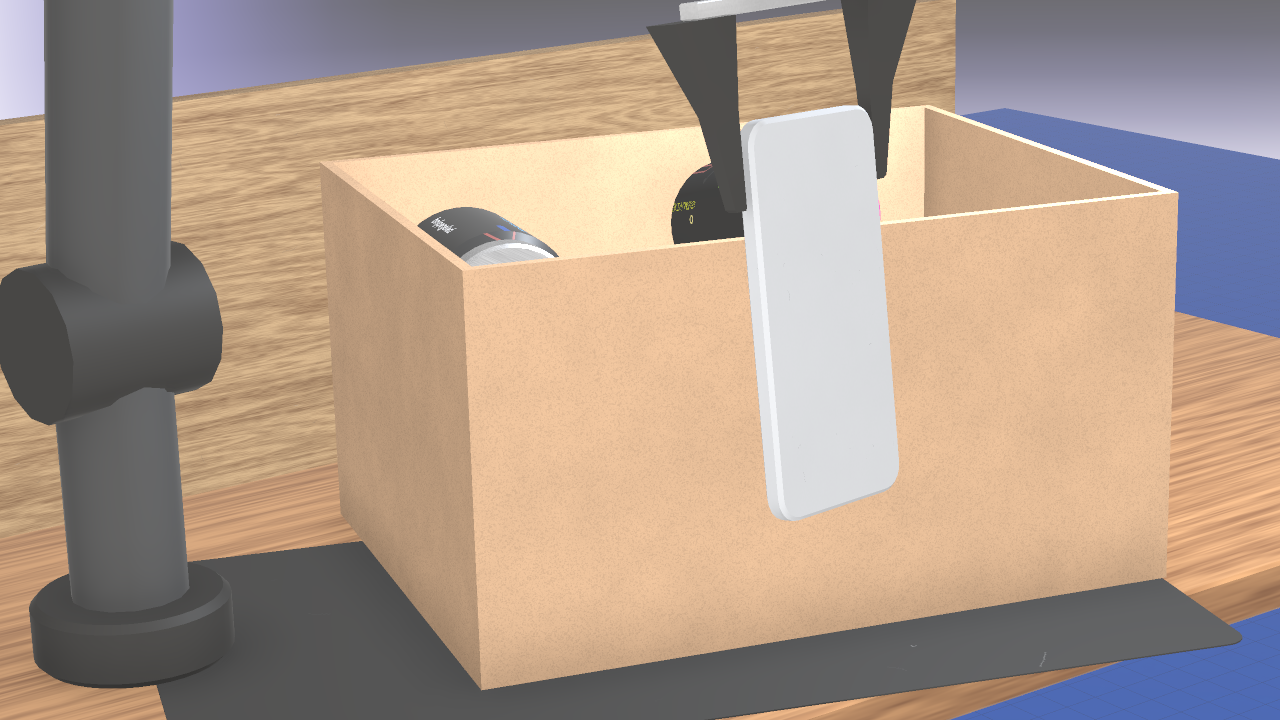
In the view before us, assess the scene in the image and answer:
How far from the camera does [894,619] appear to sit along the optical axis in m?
1.389

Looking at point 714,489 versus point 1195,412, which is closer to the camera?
point 714,489

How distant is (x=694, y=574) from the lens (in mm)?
1340

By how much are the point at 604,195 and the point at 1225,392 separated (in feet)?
1.604

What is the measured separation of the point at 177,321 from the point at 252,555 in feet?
0.815

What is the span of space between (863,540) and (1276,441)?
0.430 metres

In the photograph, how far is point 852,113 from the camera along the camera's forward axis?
36.72 inches

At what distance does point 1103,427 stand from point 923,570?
12.7cm

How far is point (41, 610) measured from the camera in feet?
4.402

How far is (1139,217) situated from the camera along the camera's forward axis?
4.528 ft

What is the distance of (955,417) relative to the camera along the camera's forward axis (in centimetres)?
137.1

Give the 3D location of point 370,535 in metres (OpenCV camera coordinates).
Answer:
(-0.158, 0.103, 1.515)

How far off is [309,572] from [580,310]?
0.984 feet

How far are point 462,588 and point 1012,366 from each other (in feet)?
1.035

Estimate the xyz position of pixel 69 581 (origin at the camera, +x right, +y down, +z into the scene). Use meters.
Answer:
(-0.306, 0.119, 1.382)

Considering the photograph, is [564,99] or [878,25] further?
[564,99]

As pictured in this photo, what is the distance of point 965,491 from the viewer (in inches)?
54.52

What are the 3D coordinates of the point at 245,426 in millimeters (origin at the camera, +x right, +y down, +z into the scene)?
(-283, 48, 1851)

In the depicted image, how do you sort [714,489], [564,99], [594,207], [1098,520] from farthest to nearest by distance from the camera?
[564,99] > [594,207] > [1098,520] > [714,489]

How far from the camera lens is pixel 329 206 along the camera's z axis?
1.515 m

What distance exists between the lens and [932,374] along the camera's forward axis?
136.0cm

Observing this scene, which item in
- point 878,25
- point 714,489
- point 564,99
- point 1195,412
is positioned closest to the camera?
point 878,25

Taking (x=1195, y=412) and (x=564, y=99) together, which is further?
(x=564, y=99)
